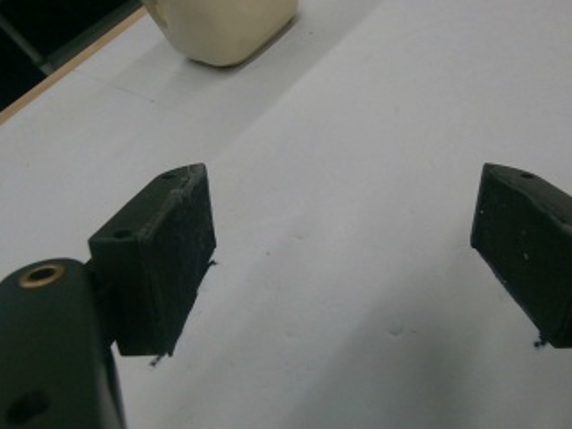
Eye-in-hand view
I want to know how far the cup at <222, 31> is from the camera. The camera is 0.241 m from the cup at <222, 31>.
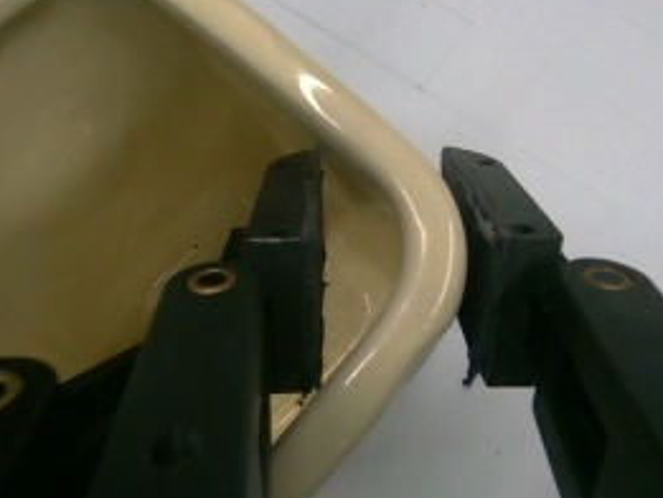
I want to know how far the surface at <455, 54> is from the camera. The camera is 0.184 m from the surface at <455, 54>.
